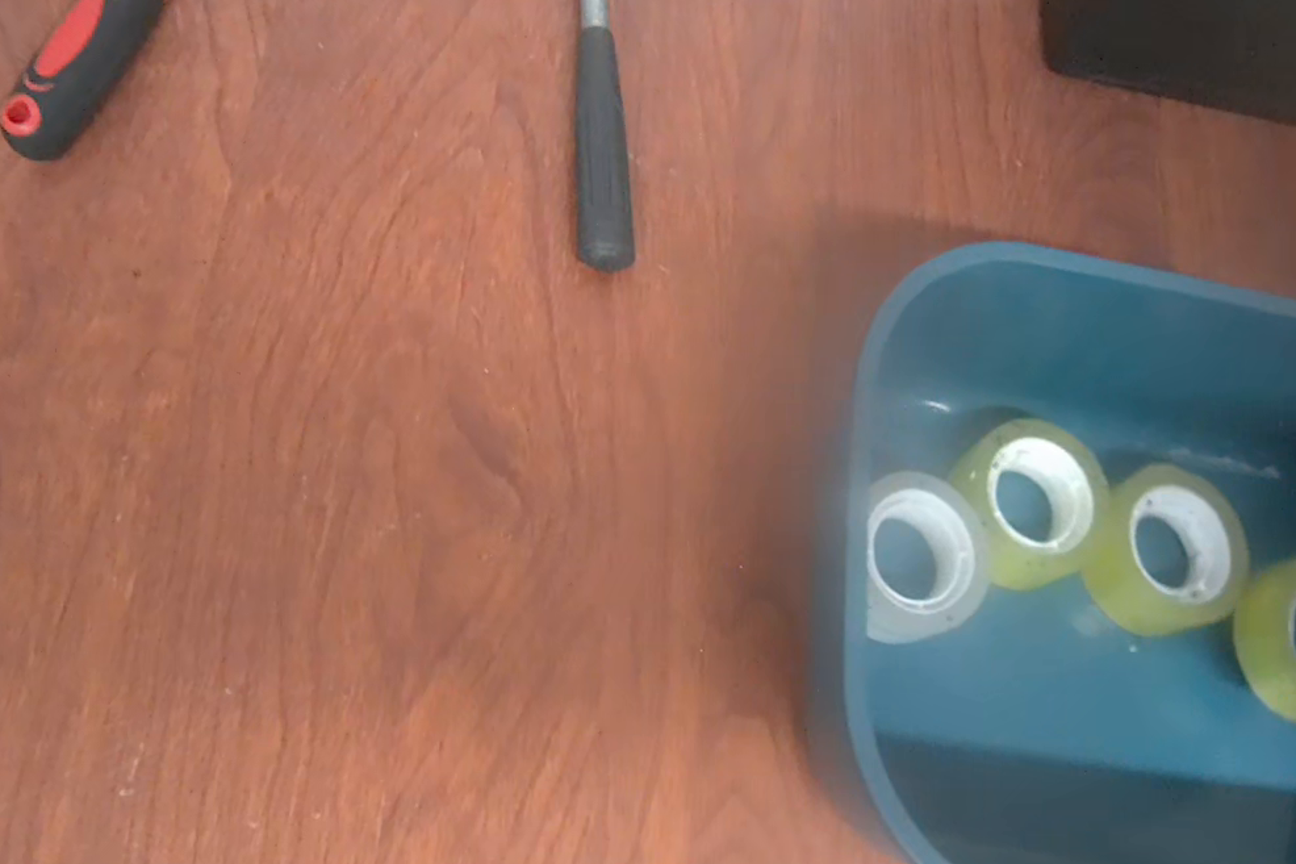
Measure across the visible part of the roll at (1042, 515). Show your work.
Physical span ≈ 4.8 cm
Edges: (1005, 423), (1067, 575)
Span in pixels = sqrt((1067 - 1005)^2 + (575 - 423)^2) = 164 px
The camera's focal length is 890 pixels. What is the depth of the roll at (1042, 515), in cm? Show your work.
Depth = focal length * physical span / span in pixels = 890 * 4.8 / 164 = 26.0 cm
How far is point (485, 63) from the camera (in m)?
0.307
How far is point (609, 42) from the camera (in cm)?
30.4
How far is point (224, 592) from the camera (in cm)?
24.8
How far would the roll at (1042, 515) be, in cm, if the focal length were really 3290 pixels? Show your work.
Depth = focal length * physical span / span in pixels = 3290 * 4.8 / 164 = 96.3 cm
